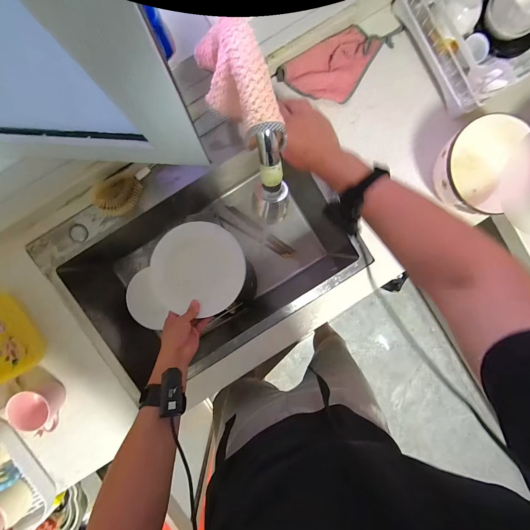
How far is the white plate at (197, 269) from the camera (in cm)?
60.7
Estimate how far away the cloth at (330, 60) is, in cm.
59.3
